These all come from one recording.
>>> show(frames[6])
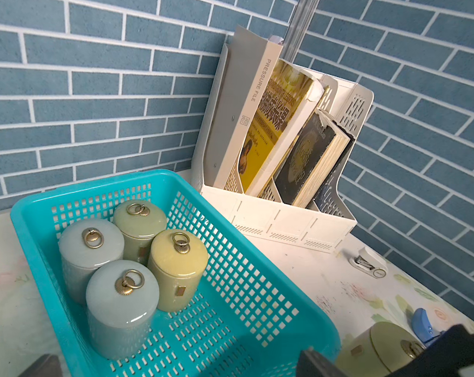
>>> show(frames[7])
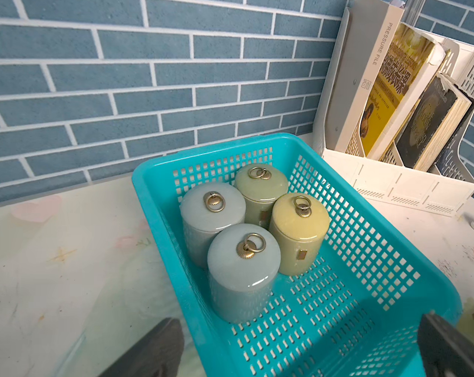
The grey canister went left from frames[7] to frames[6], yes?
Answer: yes
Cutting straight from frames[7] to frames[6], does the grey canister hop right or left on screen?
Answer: left
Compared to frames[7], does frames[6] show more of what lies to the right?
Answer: yes
